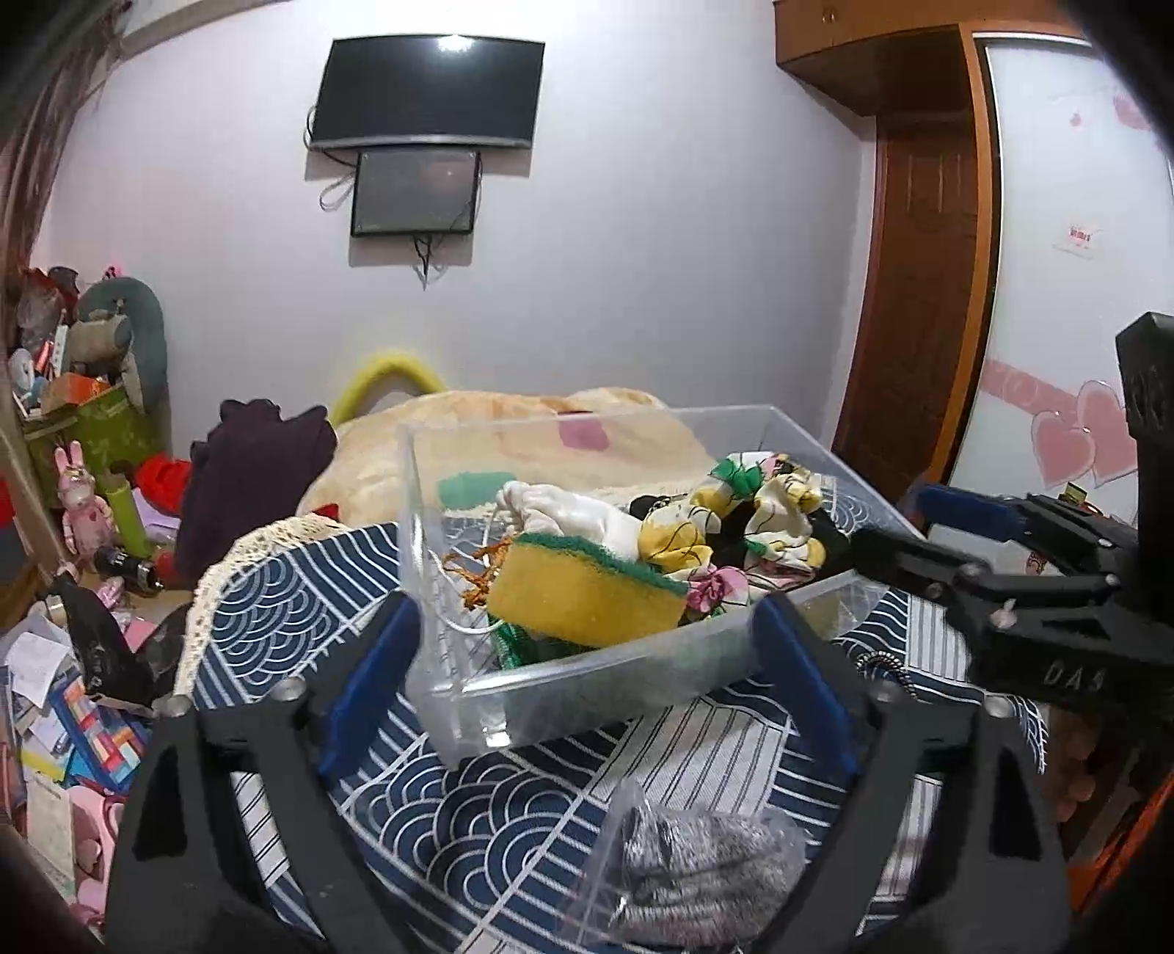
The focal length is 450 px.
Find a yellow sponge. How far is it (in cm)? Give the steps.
Position in the image: (564, 588)
Edge pixels: (570, 641), (606, 550)
Apparent span = sqrt((606 - 570)**2 + (641 - 550)**2) = 98 px
Physical span ~ 3.0 cm
Depth = focal length * physical span / apparent span = 450 * 3.0 / 98 = 13.8 cm
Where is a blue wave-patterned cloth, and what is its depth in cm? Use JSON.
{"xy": [483, 849], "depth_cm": 12.9}
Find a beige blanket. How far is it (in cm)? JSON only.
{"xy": [650, 448], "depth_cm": 29.5}
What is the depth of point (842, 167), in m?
1.614
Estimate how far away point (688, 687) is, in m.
0.181
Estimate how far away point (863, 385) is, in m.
1.985
